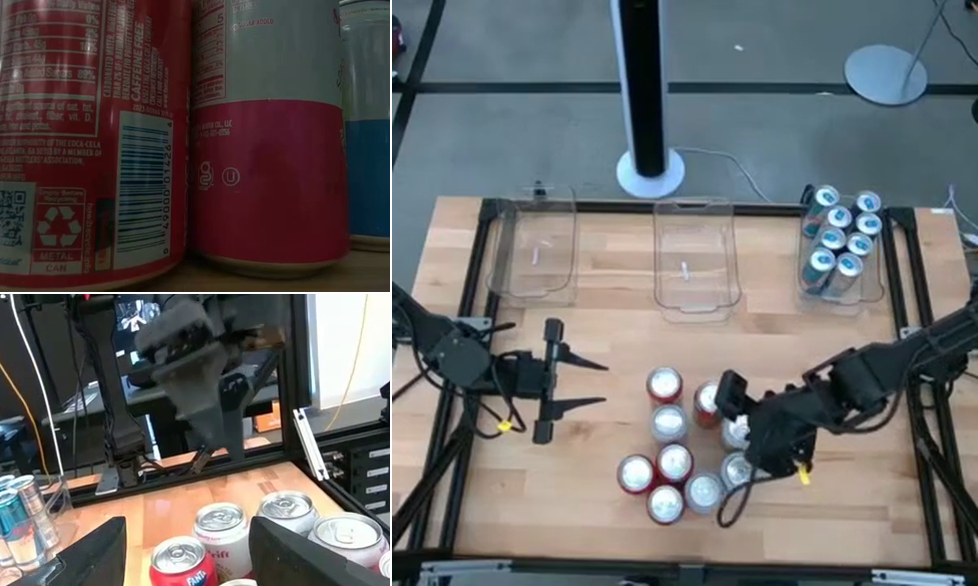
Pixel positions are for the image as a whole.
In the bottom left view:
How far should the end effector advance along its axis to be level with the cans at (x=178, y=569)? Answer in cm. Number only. 15.7
